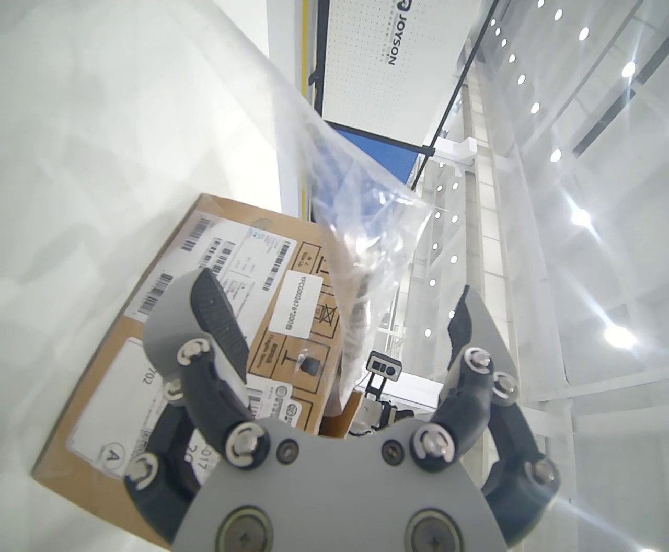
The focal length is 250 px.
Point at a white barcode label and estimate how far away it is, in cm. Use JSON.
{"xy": [286, 244], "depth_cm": 21.3}
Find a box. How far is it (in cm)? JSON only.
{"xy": [263, 255], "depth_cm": 20.7}
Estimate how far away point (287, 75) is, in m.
1.619
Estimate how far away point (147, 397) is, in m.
0.157
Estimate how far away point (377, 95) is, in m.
1.947
